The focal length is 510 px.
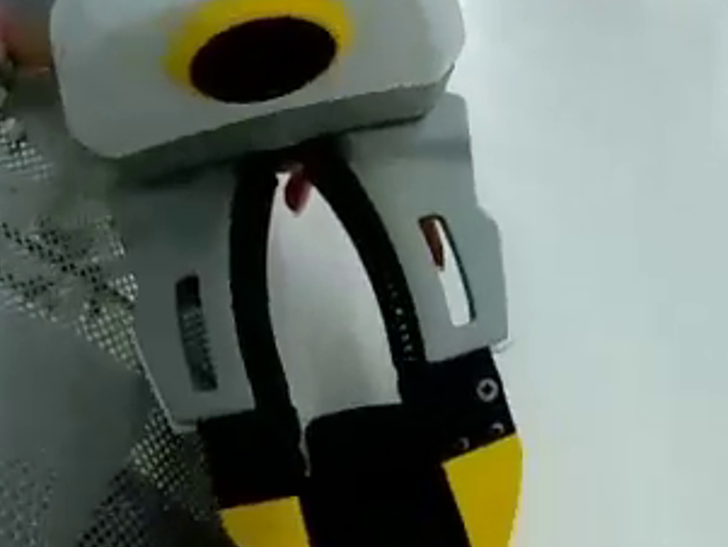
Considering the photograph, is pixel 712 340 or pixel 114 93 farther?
pixel 712 340

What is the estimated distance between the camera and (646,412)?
158 millimetres

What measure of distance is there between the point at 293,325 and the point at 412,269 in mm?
95

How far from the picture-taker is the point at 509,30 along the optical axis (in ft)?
1.375

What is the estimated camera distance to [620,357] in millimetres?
176

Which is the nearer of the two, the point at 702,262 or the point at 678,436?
the point at 678,436

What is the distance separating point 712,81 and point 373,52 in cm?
43.1

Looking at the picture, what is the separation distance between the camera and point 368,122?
115mm

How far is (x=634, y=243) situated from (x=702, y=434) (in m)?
0.100

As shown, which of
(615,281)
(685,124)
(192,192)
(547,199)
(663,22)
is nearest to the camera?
(192,192)

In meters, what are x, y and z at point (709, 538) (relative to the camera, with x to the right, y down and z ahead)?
(0.114, 0.082, 0.122)

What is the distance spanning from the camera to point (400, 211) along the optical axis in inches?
4.70

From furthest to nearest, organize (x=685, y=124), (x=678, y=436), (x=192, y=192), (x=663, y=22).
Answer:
(x=663, y=22), (x=685, y=124), (x=678, y=436), (x=192, y=192)

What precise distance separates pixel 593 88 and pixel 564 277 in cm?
20.5

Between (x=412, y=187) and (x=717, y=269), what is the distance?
177 millimetres

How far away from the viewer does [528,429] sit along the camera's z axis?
16.1 cm

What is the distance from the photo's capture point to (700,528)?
125mm

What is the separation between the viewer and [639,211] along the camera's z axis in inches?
9.18

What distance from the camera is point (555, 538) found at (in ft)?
0.438

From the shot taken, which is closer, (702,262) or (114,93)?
(114,93)

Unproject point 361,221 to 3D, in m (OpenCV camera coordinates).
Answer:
(-0.001, -0.013, 0.127)

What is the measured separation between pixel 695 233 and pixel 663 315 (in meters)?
0.067

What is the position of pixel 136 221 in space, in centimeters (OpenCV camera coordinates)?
(-5.6, -1.5, 11.8)
